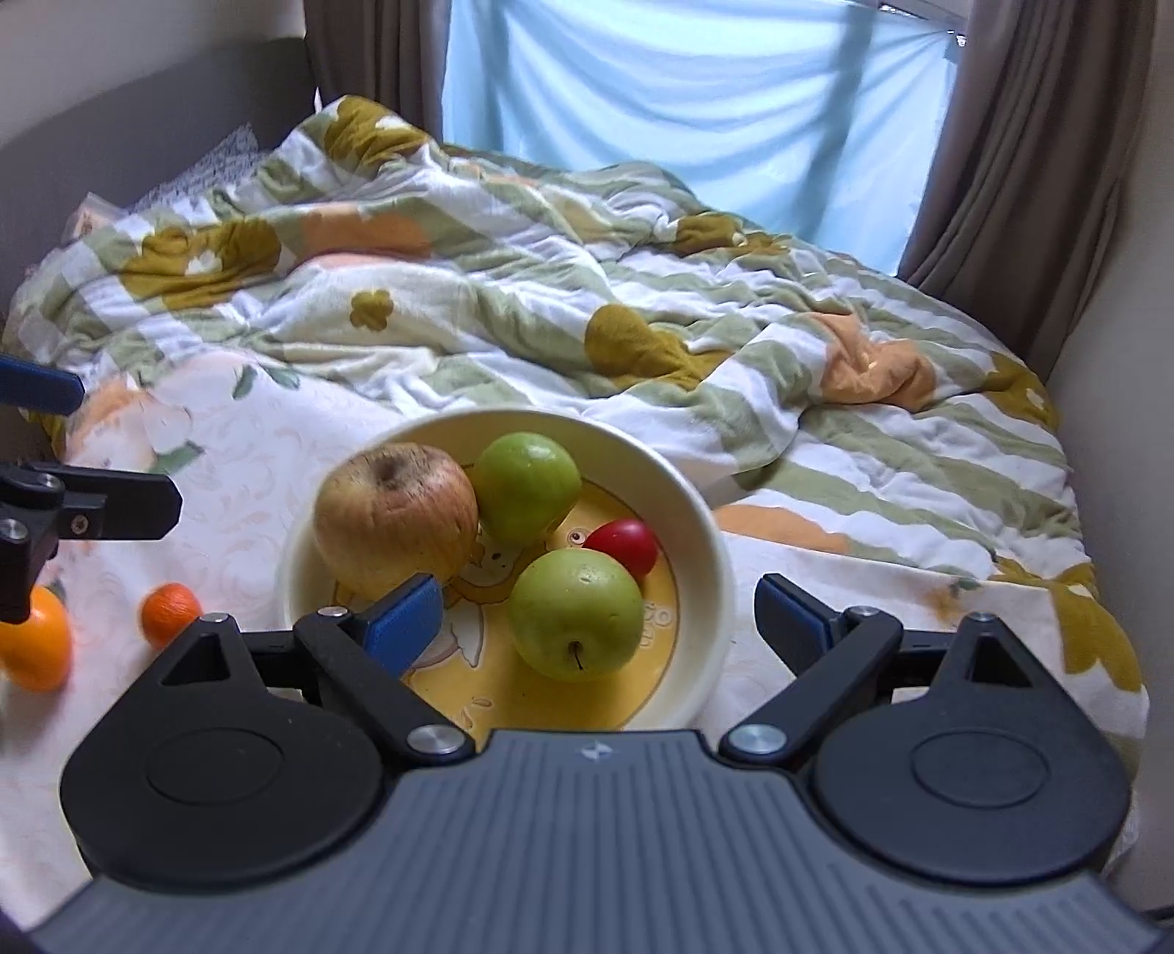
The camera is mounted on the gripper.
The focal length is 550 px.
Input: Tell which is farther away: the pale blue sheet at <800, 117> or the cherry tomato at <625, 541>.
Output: The more distant is the pale blue sheet.
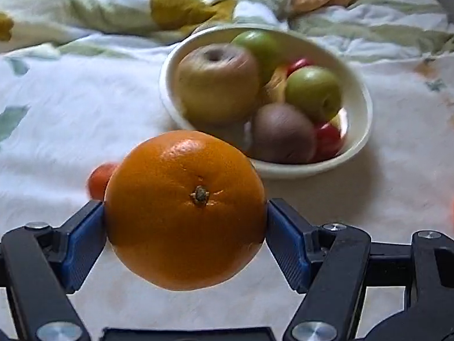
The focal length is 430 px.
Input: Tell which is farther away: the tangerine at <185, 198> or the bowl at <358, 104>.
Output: The more distant is the bowl.
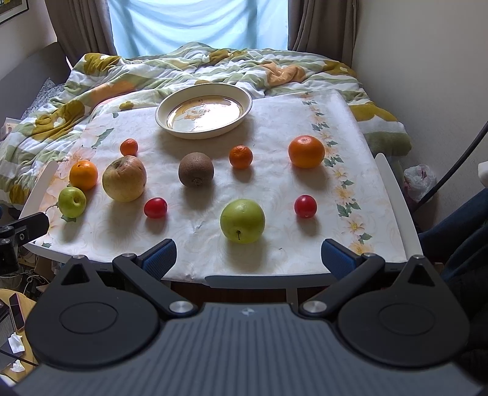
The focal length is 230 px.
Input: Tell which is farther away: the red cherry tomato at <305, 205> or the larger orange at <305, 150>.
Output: The more distant is the larger orange.
